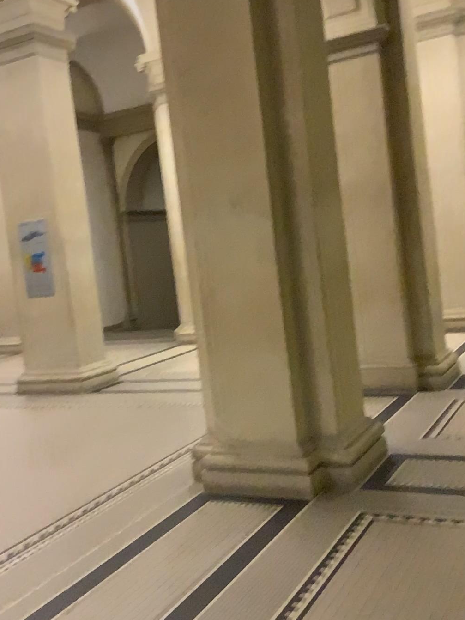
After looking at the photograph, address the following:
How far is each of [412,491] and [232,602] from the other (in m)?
1.52

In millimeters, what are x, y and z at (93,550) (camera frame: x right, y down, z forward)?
(-709, 1229, 3794)

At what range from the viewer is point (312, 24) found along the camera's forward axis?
4412 millimetres

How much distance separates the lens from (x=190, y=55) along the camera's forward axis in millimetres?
4307

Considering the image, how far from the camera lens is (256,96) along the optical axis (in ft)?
13.8

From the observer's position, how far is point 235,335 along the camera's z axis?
14.5ft

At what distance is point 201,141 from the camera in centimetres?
436

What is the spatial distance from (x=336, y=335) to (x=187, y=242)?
1.07 metres

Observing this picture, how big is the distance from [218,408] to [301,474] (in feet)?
2.12

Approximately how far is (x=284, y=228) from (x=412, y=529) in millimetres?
1768

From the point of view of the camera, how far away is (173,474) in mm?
4982

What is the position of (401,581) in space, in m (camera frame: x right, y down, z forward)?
(0.70, 1.12, 3.11)

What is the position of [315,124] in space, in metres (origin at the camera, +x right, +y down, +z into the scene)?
(0.51, -1.13, 4.47)

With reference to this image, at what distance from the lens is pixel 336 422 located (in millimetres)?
4481

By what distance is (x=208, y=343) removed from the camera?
454cm

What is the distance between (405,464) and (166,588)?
1.97 m

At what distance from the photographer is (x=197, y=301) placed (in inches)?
179

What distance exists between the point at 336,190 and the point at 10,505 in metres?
2.85
